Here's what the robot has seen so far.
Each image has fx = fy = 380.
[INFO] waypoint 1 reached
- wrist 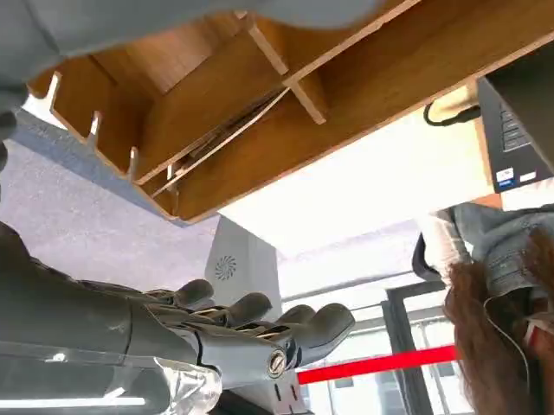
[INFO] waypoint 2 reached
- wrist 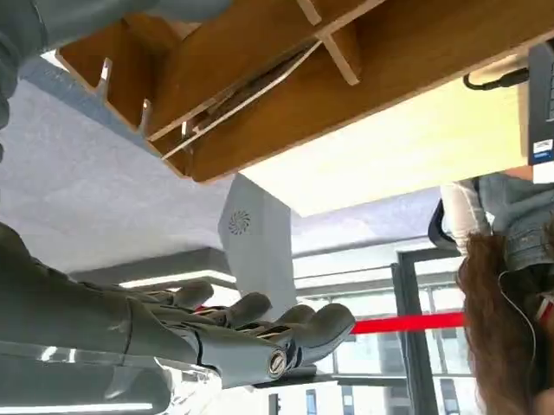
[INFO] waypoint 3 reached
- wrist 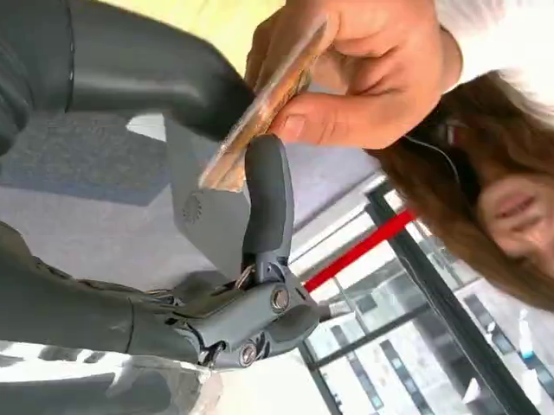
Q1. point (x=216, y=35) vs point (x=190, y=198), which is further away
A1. Point (x=190, y=198).

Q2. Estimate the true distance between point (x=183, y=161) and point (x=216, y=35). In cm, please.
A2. 100.3 centimetres.

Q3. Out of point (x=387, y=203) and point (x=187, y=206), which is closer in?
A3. Point (x=187, y=206).

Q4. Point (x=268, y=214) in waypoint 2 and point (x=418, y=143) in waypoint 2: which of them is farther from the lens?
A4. Point (x=268, y=214) in waypoint 2.

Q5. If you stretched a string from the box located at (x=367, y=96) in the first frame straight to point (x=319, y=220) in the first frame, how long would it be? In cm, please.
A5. 39.2 centimetres.

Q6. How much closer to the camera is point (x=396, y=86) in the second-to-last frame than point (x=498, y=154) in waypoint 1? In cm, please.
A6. 27.0 centimetres.

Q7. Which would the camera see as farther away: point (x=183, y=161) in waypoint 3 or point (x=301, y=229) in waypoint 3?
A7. Point (x=301, y=229) in waypoint 3.

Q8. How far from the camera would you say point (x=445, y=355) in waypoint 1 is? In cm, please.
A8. 127.2 centimetres.

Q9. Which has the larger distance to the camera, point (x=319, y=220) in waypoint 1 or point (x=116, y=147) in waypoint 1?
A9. Point (x=319, y=220) in waypoint 1.

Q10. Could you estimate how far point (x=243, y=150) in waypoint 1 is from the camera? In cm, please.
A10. 19.9 centimetres.

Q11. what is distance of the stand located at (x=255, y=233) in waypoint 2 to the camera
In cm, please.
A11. 133.6 centimetres.

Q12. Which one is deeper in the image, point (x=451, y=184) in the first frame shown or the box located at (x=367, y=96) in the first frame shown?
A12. Point (x=451, y=184) in the first frame shown.

